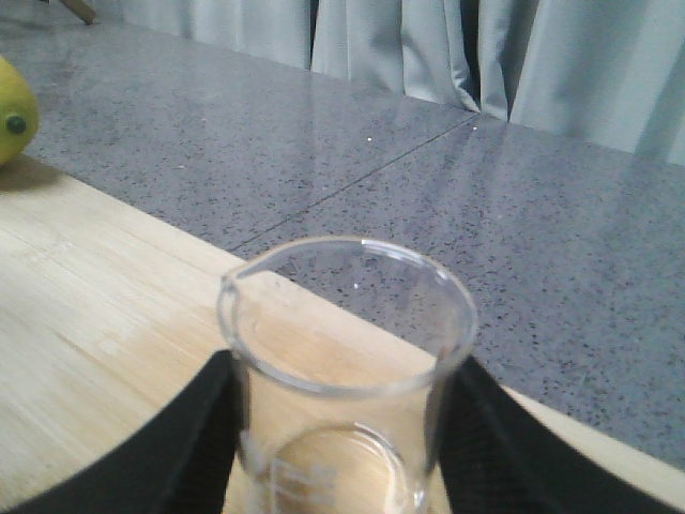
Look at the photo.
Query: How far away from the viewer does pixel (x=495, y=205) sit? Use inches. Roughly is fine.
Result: 13in.
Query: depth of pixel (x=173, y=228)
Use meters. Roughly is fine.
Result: 0.23m.
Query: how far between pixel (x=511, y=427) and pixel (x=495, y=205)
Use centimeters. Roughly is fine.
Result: 26cm.
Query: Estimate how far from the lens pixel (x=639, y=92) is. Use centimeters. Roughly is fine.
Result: 43cm.
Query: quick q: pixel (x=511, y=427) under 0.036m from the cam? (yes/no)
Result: No.
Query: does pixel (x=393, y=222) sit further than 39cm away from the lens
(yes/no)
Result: No.
